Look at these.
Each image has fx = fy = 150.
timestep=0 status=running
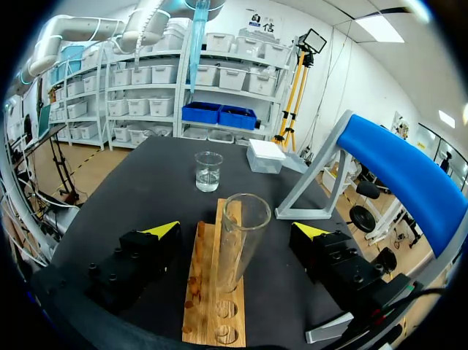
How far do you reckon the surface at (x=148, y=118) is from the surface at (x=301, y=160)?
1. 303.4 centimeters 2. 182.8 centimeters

2. 182.8 centimeters

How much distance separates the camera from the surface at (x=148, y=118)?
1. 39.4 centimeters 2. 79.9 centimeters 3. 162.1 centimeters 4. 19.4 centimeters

3. 162.1 centimeters

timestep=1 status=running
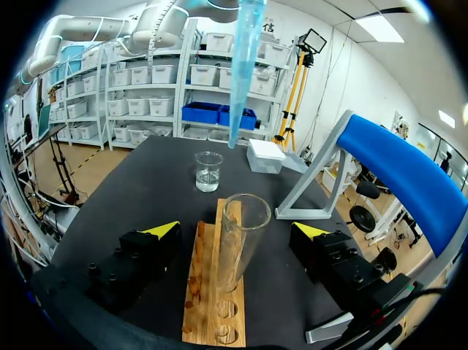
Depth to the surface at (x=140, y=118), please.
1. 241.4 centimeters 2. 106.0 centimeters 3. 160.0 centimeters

3. 160.0 centimeters

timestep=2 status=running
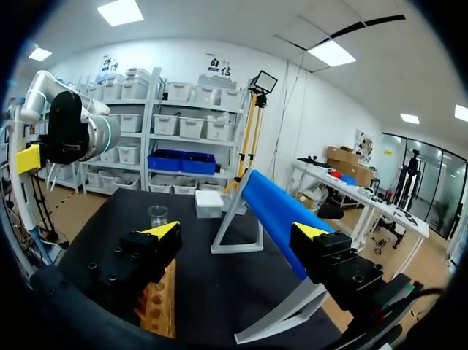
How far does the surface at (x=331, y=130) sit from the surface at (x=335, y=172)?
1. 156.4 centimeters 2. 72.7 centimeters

1. 156.4 centimeters

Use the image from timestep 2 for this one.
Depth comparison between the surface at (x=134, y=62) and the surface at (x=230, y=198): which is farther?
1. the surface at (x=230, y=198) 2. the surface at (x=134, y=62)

2. the surface at (x=134, y=62)

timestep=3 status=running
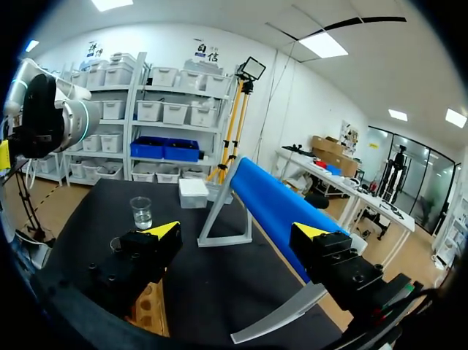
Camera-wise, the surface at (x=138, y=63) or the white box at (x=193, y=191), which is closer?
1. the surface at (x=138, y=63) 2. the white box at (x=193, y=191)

2. the white box at (x=193, y=191)

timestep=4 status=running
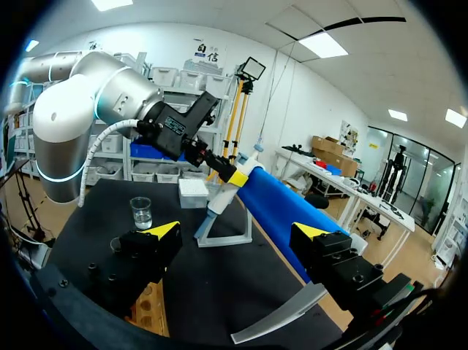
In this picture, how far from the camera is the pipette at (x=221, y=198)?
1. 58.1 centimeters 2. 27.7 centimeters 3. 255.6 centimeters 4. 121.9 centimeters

2. 27.7 centimeters

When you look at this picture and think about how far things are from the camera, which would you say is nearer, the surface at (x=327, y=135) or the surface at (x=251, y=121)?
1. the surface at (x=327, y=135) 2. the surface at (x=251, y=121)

2. the surface at (x=251, y=121)

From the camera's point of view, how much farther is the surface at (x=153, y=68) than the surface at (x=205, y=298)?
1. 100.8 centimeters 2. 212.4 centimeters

1. 100.8 centimeters

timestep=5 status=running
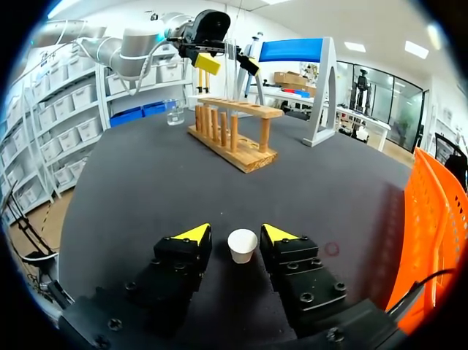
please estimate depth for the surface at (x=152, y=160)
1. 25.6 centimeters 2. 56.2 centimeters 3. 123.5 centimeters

1. 25.6 centimeters

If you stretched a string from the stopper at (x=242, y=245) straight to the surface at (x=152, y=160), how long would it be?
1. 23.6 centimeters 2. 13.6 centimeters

1. 23.6 centimeters

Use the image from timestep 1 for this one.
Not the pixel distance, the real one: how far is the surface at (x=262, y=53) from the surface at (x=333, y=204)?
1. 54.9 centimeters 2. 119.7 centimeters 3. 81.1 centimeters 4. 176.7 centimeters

4. 176.7 centimeters

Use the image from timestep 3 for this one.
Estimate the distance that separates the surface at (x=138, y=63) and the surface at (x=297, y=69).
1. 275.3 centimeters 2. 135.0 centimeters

1. 275.3 centimeters

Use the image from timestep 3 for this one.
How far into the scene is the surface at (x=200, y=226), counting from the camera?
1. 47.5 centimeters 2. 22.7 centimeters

1. 47.5 centimeters

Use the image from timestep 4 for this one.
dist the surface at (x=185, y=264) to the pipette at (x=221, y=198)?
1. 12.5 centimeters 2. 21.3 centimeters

2. 21.3 centimeters

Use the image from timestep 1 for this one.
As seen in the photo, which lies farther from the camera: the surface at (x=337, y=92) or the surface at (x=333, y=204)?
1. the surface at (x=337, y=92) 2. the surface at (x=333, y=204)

1. the surface at (x=337, y=92)

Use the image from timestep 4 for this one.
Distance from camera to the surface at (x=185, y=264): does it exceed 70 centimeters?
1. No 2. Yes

1. No

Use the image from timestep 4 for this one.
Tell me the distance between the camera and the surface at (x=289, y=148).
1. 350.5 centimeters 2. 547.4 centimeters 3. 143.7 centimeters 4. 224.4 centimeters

4. 224.4 centimeters

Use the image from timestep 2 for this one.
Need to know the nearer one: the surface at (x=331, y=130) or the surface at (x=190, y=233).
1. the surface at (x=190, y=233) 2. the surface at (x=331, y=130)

1. the surface at (x=190, y=233)

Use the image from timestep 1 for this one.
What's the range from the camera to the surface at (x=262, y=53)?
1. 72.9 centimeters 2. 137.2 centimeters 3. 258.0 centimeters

2. 137.2 centimeters

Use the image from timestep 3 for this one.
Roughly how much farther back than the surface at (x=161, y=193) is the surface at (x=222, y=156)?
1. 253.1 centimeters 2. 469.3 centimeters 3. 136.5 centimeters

3. 136.5 centimeters

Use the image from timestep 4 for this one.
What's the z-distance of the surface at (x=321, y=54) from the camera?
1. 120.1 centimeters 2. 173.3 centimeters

2. 173.3 centimeters

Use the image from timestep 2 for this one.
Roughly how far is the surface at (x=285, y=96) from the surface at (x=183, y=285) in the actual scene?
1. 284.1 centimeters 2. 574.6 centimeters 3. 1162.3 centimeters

1. 284.1 centimeters

